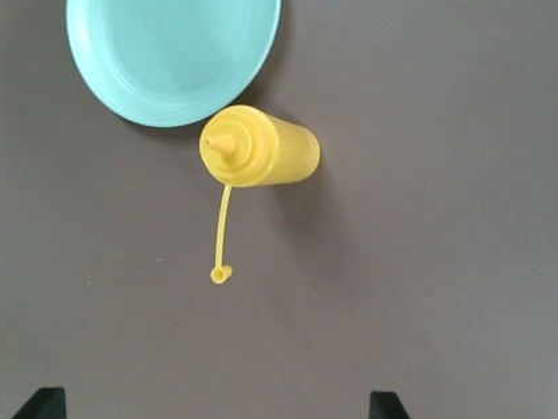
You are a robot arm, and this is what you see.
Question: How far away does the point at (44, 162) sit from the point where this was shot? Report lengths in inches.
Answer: 19.8

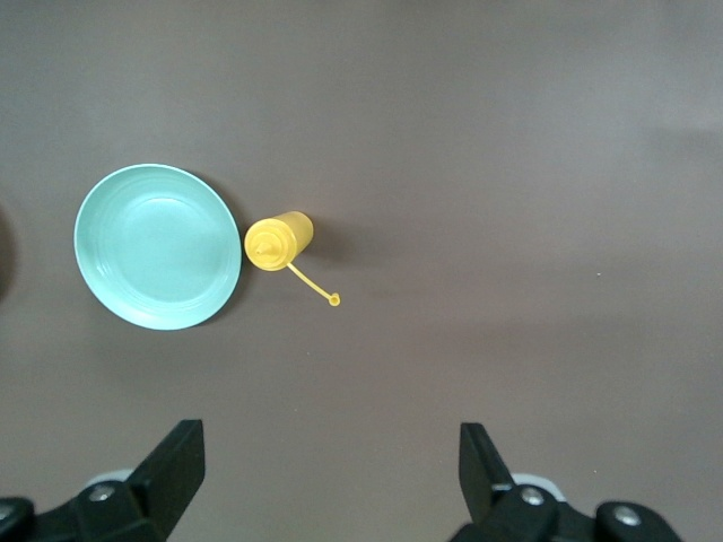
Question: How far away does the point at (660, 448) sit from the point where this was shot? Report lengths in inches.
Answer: 23.3

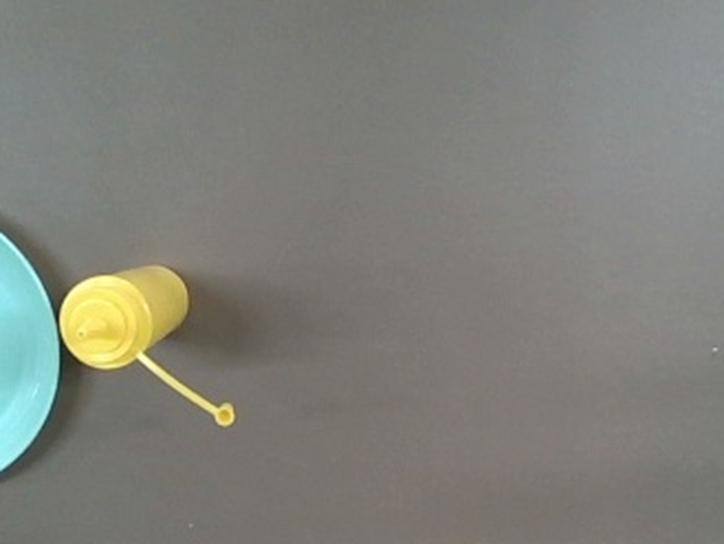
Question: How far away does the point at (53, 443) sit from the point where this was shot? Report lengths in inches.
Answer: 22.4

